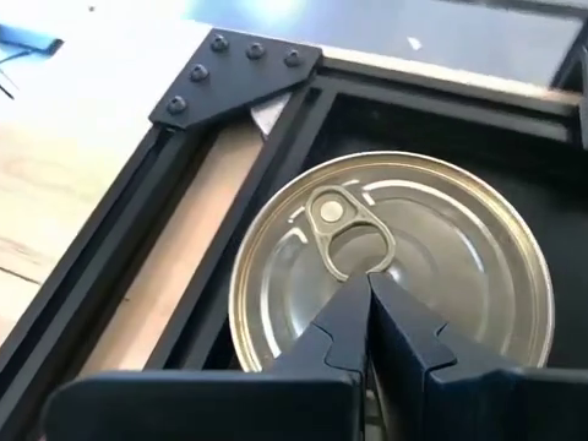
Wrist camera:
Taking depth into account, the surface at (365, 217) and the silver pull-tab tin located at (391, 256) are 0.014 m apart.
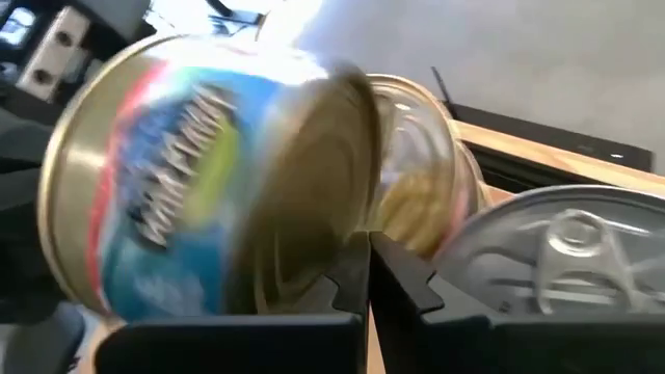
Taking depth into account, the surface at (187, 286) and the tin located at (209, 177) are 0.024 m apart.
